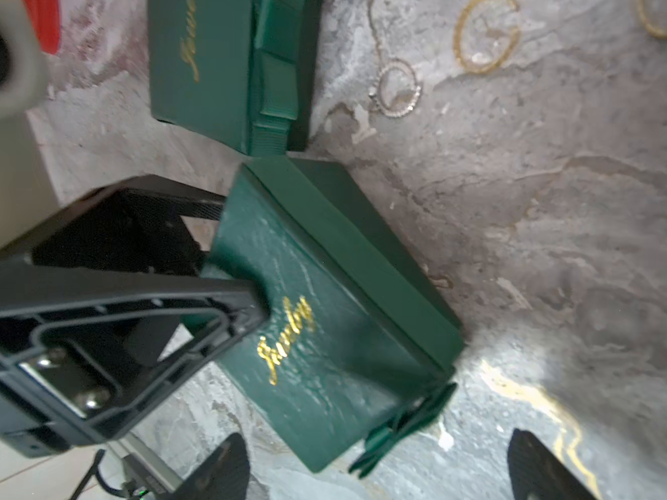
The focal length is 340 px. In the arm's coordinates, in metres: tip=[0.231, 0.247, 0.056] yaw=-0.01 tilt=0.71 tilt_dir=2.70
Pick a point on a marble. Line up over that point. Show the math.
Marble: at (621, 223)
Going straight down, the gripper lands at: (453, 387)
Offset right in the picture: about 0.045 m
Offset up in the picture: about 0.060 m
Picture right, in the arm's axes = (cos(yaw), sin(yaw)) = (cos(-0.01), sin(-0.01)) = (1.000, -0.010)
Picture up, in the arm's axes = (-sin(yaw), cos(yaw)) = (0.010, 1.000)
Move = offset right * picture right + offset up * picture up = 0.045 * (1.000, -0.010) + 0.060 * (0.010, 1.000) = (0.046, 0.060) m
New position = tip + move = (0.231, 0.247) + (0.046, 0.060) = (0.277, 0.307) m
Distance to move = sqrt(0.046^2 + 0.060^2) = 0.076 m
Already lined up (within 0.02 m)? 0.076 >= 0.02, so no
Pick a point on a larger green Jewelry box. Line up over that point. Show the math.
Larger green Jewelry box: at (343, 369)
Going straight down, the gripper lands at: (453, 387)
Offset right in the picture: about -0.024 m
Offset up in the picture: about 0.013 m
Picture right, in the arm's axes = (cos(yaw), sin(yaw)) = (cos(-0.01), sin(-0.01)) = (1.000, -0.010)
Picture up, in the arm's axes = (-sin(yaw), cos(yaw)) = (0.010, 1.000)
Move = offset right * picture right + offset up * picture up = -0.024 * (1.000, -0.010) + 0.013 * (0.010, 1.000) = (-0.024, 0.013) m
New position = tip + move = (0.231, 0.247) + (-0.024, 0.013) = (0.207, 0.260) m
Distance to move = sqrt((-0.024)^2 + 0.013^2) = 0.027 m
Already lined up (within 0.02 m)? 0.027 >= 0.02, so no
